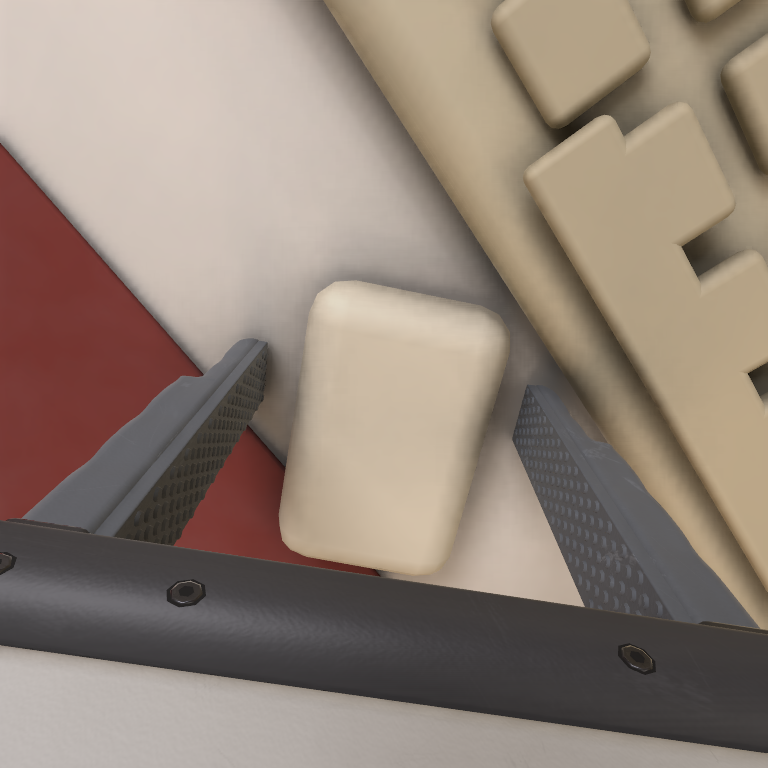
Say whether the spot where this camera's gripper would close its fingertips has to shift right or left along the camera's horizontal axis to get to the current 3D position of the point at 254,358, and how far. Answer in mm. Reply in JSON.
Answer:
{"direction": "left", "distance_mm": 47}

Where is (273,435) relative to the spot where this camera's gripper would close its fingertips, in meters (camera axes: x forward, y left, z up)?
(0.009, 0.048, -0.018)

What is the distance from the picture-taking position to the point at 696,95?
0.15m

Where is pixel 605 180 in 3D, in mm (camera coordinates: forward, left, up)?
(141, -58, 53)

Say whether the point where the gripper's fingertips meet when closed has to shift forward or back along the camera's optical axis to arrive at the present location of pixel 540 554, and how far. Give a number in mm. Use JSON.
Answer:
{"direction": "forward", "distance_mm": 26}

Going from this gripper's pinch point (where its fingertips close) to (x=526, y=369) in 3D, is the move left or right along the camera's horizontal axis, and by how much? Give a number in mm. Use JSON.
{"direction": "right", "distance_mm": 50}

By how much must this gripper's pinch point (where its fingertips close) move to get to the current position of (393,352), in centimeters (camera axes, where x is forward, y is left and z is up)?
(-3.4, 0.1, 1.3)

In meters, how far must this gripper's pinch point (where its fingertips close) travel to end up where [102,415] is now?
0.11

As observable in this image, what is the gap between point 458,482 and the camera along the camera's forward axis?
192 millimetres

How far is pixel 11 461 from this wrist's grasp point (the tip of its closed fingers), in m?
0.16

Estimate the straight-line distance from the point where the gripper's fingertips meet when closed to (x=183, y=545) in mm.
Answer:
114

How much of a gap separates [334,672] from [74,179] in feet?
0.62

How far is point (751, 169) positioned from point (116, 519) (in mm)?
181

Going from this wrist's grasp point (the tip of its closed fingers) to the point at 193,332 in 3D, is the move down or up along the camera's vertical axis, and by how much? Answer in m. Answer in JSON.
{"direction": "up", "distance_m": 0.022}

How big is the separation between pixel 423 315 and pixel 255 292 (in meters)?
0.07

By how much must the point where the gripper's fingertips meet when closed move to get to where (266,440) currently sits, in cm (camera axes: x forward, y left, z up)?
(1.0, 5.1, -2.0)

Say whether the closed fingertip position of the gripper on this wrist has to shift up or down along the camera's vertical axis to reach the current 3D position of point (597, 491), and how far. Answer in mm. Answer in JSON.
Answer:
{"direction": "down", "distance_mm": 24}

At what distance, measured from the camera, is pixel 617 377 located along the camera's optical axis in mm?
175

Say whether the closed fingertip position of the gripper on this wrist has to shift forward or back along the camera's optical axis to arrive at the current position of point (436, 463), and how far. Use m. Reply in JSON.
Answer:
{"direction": "back", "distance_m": 0.020}

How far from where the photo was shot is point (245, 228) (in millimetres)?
189
